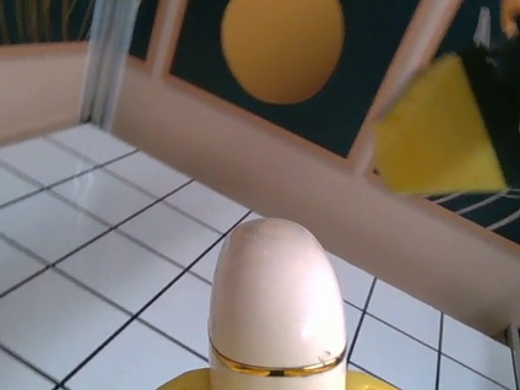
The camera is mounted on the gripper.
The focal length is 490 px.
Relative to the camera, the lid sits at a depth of 0.069 m.
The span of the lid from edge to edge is 0.020 m.
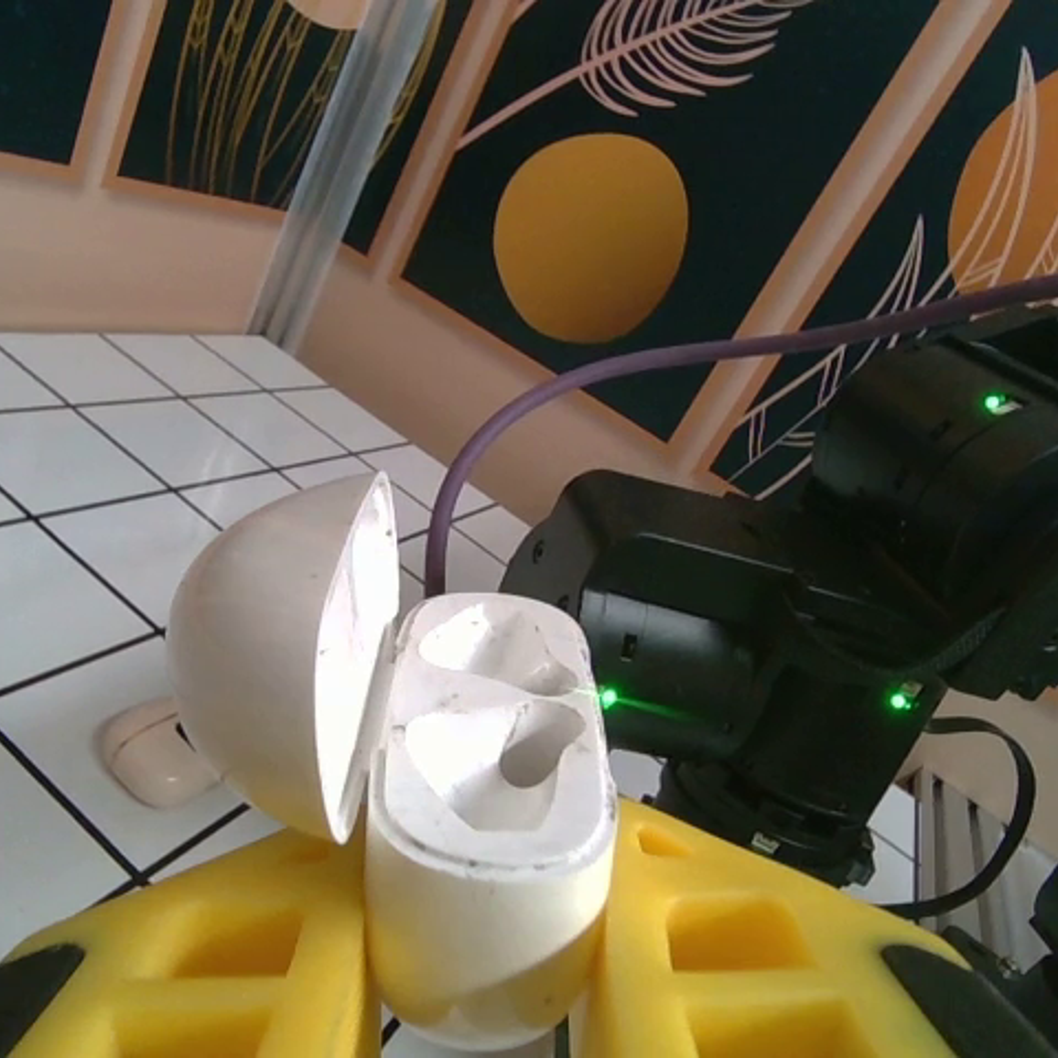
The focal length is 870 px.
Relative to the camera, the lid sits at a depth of 0.068 m.
